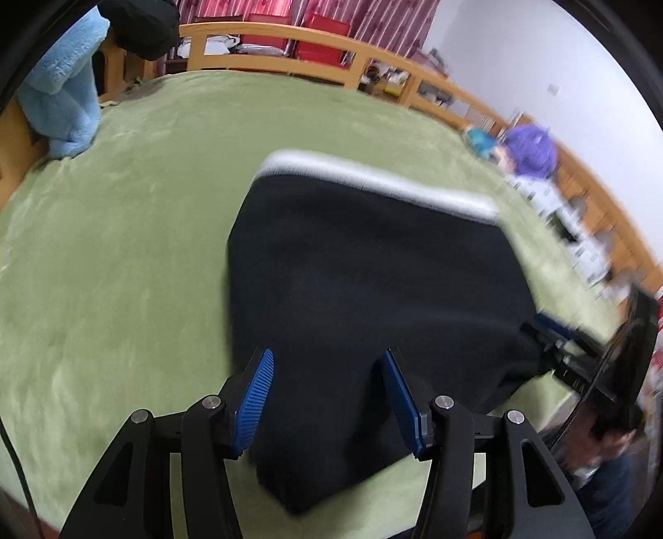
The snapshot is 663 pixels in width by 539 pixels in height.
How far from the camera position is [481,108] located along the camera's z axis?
3.085 ft

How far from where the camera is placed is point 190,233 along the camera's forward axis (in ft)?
0.751

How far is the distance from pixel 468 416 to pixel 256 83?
3.198 ft

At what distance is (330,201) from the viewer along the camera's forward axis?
20.8 cm

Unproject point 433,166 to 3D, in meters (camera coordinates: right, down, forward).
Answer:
(0.269, -0.307, 0.557)

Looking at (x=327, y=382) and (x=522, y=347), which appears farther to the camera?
(x=522, y=347)

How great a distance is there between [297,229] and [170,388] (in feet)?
0.507

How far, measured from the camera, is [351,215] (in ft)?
0.692

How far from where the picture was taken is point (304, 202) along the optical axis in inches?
8.06

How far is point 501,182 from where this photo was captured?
2.599 feet

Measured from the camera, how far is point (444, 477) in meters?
0.045

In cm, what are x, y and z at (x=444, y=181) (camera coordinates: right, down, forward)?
(27.1, -24.6, 51.4)

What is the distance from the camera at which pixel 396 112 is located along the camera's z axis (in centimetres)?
83.2

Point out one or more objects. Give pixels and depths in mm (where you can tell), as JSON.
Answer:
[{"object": "light blue towel", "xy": [66, 95]}, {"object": "dark garment", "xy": [140, 20]}, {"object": "purple plush", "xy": [532, 148]}, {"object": "green bed cover", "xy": [124, 232], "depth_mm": 205}, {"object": "black pants", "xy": [365, 298], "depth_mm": 182}]

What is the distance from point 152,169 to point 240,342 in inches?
12.22

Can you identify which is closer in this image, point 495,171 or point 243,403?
point 243,403

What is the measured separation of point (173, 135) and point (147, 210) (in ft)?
0.770
